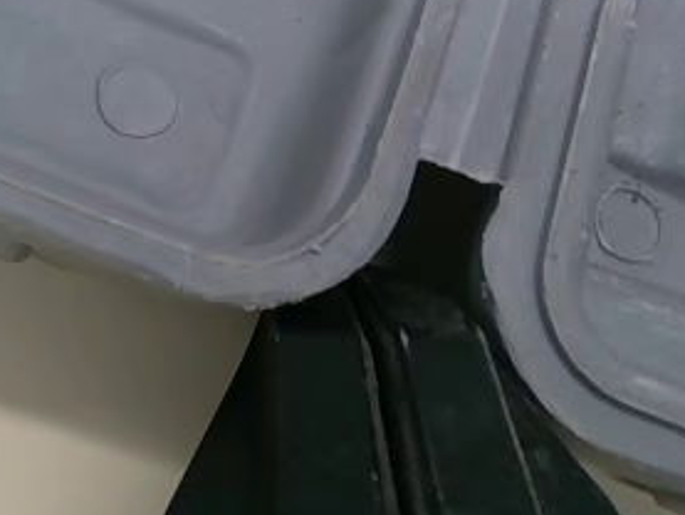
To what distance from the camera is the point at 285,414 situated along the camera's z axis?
6.5 cm

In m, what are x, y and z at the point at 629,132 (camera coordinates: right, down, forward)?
(0.028, -0.012, 0.097)

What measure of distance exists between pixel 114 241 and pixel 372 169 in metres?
0.021

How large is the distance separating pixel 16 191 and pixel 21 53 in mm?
23

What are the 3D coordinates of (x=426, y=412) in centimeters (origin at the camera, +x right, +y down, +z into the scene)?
(0.6, 1.0, 6.7)

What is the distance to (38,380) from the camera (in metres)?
0.098

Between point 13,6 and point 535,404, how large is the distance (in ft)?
0.193

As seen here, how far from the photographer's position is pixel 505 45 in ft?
0.284

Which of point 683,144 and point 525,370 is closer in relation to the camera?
point 525,370

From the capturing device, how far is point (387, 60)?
0.278 feet

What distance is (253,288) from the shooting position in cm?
7.4

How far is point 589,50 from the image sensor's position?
9.0cm

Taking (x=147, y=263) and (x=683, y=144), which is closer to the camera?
(x=147, y=263)

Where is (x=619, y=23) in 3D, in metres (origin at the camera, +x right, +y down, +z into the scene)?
(0.026, -0.022, 0.092)

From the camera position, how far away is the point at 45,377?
0.098m

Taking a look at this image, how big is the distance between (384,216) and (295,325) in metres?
0.012

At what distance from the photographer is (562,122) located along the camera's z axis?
0.087m

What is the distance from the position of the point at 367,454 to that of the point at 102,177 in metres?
0.038

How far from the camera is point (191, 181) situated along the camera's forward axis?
0.292 ft
